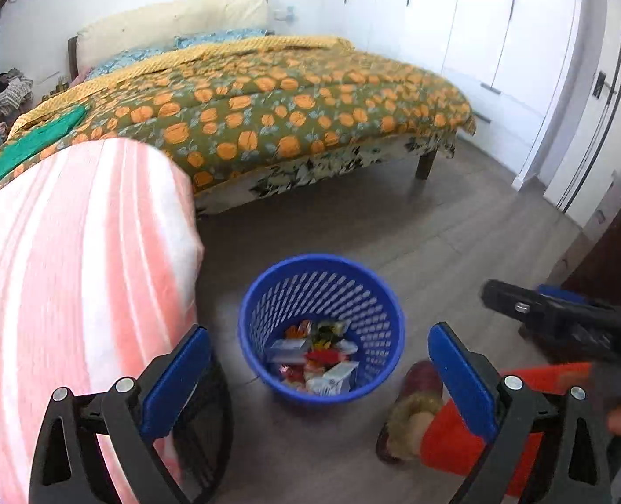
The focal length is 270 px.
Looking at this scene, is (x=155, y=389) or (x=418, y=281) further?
(x=418, y=281)

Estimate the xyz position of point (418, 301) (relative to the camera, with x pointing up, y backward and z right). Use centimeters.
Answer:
(-14.1, -72.2, 30.9)

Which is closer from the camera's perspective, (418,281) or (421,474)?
(421,474)

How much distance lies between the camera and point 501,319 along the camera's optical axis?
68.3 cm

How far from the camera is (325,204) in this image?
38.58 inches

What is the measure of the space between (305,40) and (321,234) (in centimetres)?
110.7

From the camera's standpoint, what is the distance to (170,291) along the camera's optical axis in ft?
0.535

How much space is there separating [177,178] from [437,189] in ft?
3.827

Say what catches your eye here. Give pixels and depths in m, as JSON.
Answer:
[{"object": "round blue plastic wastebasket", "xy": [251, 312], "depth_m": 0.421}, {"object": "bed", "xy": [277, 105], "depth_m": 0.540}, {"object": "furry slipper", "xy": [406, 414], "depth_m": 0.431}]

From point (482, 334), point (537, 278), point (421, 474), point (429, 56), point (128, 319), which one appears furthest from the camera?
point (429, 56)

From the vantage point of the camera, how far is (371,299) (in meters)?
0.475

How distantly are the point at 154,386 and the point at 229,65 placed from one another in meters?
0.988

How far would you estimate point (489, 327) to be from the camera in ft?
2.190

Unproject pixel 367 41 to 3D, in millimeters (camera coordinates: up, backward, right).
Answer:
(1790, -1731, 461)

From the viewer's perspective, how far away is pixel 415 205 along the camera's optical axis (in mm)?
1029

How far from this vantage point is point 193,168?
0.479 meters

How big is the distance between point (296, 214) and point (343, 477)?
0.798 m

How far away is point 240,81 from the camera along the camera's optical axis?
0.531 meters
